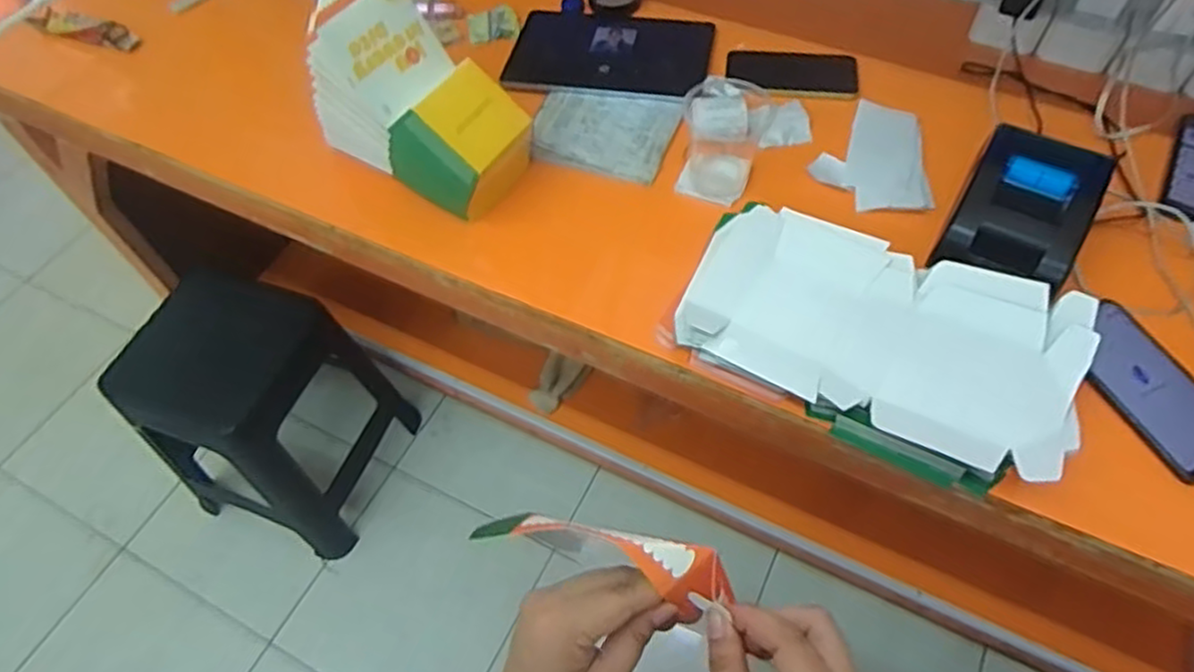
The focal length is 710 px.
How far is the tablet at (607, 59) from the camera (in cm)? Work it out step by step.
Edge pixels: (511, 49), (709, 63)
True size ≈ 25.2 cm
Size in the image = √((709 - 511)² + (63 - 49)²) = 198 px
Distance from the camera = focal length × true size / size in the image = 710 × 25.2 / 198 = 90.4 cm
